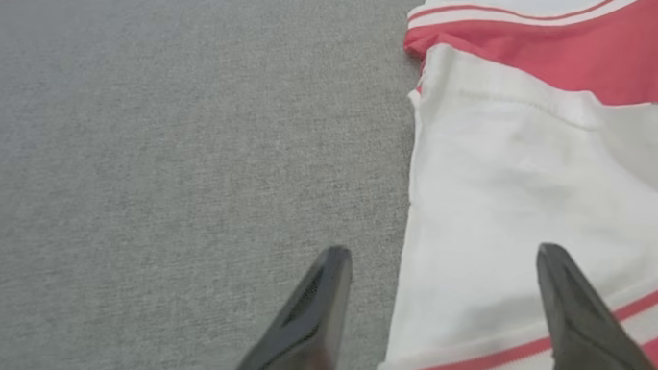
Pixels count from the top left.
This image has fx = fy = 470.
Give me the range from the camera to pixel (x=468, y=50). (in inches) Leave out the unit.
8.6
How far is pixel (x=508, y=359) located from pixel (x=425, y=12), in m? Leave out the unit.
0.190
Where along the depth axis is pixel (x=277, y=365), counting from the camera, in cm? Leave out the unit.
7.6
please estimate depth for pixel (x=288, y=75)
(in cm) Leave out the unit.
24.4
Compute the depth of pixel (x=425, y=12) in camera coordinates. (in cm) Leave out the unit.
24.8
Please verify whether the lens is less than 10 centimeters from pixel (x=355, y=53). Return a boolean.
false
